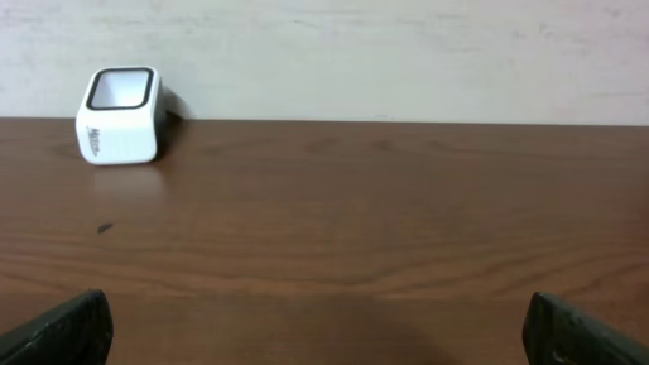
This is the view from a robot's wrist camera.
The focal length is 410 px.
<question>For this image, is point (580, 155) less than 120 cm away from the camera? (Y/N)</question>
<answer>Y.</answer>
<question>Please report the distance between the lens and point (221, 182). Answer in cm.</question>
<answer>The depth is 46.3 cm.</answer>
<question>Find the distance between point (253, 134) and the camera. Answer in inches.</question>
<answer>The depth is 22.6 in.</answer>
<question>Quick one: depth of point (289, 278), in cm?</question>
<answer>Maybe 33.9 cm.</answer>
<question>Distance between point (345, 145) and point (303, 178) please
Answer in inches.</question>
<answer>I get 4.0 in.</answer>
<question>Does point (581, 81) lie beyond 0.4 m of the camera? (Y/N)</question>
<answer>Y.</answer>
